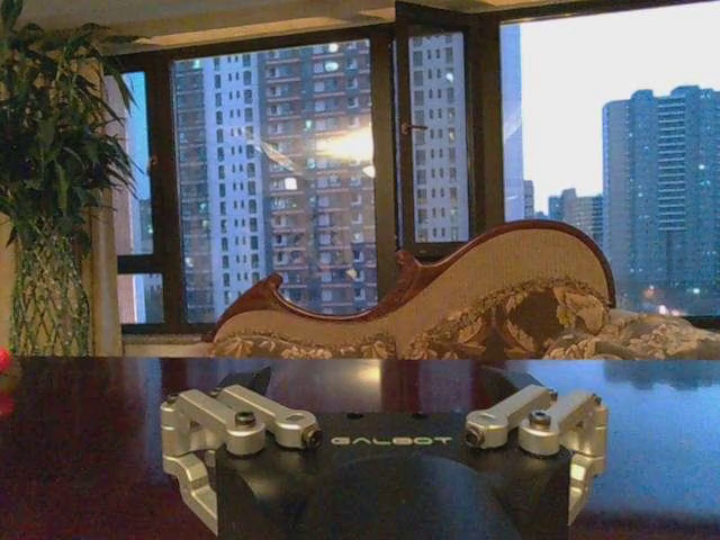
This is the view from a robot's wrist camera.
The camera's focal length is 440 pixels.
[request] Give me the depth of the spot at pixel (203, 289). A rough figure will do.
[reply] 2.71 meters.
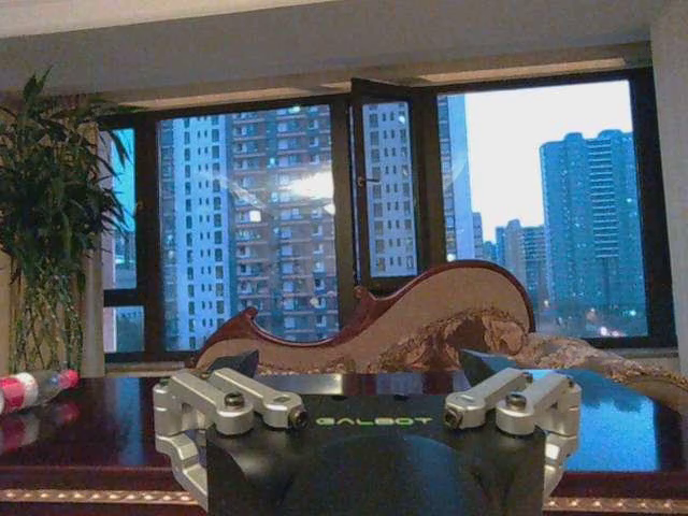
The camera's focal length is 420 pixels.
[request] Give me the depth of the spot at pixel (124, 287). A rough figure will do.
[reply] 2.89 meters.
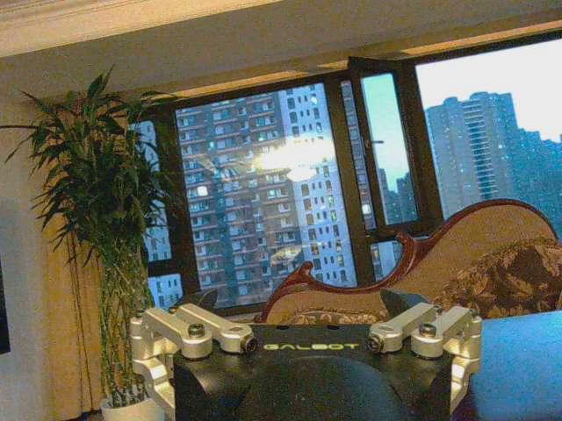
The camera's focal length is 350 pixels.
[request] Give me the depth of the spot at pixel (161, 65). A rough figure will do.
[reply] 2.12 meters.
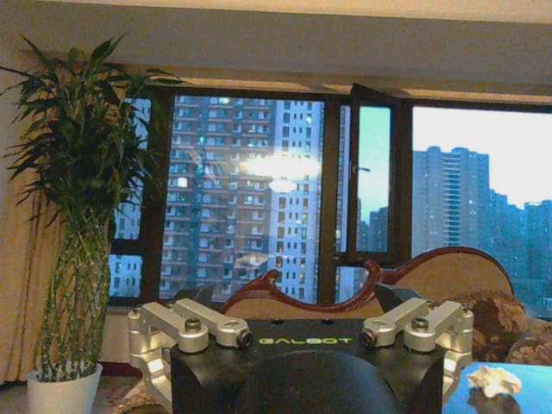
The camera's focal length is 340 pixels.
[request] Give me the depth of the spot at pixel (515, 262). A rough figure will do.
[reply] 2.64 meters.
